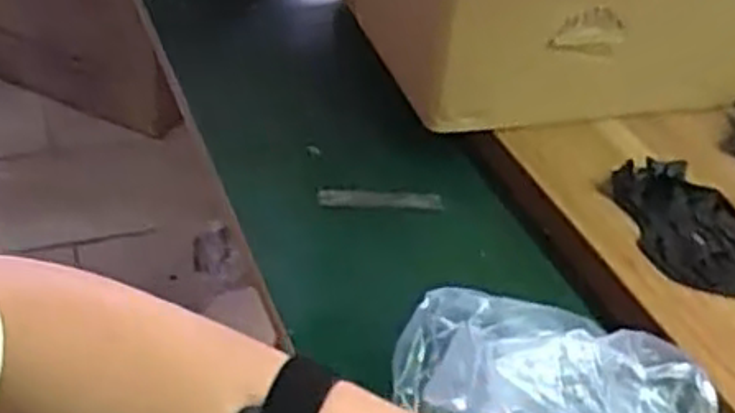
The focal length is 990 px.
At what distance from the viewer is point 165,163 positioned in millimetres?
1723

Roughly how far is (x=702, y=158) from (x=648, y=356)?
0.706 ft

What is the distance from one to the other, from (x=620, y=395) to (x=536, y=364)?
1.55 inches

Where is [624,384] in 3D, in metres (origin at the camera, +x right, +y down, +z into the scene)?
(0.115, 0.080, 0.460)

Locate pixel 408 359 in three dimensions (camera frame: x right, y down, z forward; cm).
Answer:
(2.0, 7.6, 49.7)

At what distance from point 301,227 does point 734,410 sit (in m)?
0.271

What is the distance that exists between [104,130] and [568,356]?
4.899ft

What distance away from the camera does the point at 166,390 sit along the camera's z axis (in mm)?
380

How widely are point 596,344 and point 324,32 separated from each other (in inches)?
18.42

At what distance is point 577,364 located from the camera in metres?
0.448

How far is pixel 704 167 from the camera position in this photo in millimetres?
650

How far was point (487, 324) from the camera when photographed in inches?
19.12

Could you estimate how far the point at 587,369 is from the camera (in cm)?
44.8

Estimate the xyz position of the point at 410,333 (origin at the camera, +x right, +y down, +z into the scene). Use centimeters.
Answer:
(2.1, 6.4, 50.3)

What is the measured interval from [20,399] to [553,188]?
1.166 ft

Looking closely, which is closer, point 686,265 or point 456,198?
point 686,265

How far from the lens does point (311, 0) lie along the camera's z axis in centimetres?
85.8

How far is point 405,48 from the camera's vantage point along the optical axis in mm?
1421

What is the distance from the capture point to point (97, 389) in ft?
1.247
